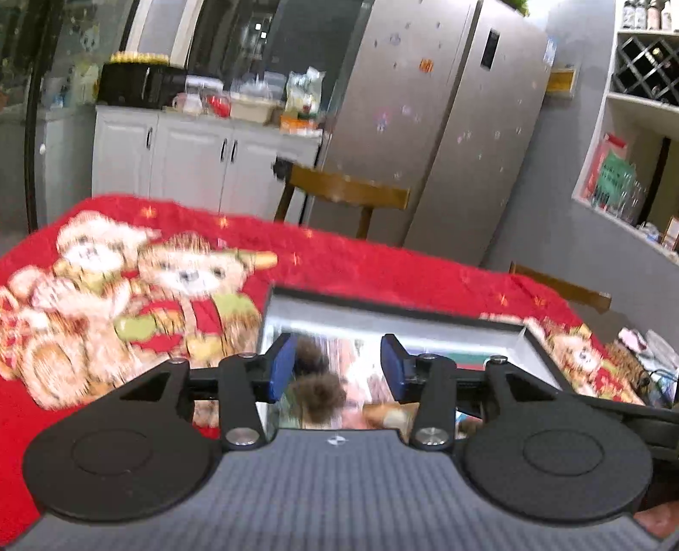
Is the fridge at (433, 126) in excess of 75 cm from the lens? Yes or no?
Yes.
Estimate depth: the wooden chair at (347, 194). Give it in cm. Round it. Just the number.
101
Find the red cloth and give the pixel.
(124, 297)
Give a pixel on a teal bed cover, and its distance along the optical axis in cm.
Not in this picture.
